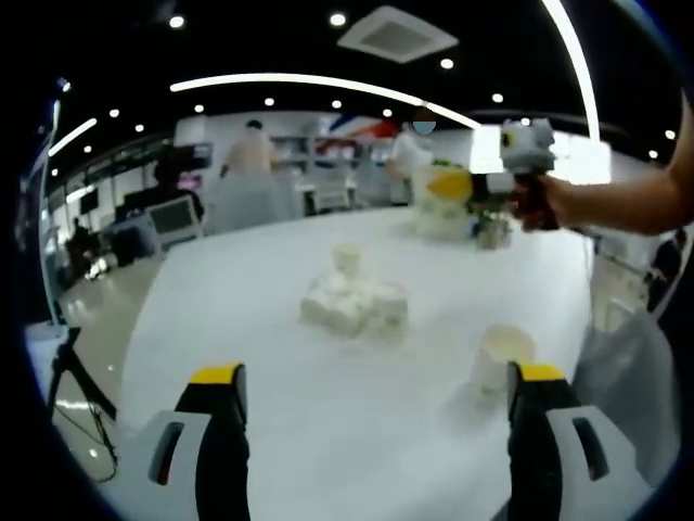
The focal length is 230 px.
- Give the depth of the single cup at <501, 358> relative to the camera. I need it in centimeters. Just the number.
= 19.9
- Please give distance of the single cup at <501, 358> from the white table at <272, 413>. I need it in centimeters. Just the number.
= 26.9
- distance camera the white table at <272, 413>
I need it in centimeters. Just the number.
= 22.2
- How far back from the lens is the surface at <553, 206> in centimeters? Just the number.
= 22.6
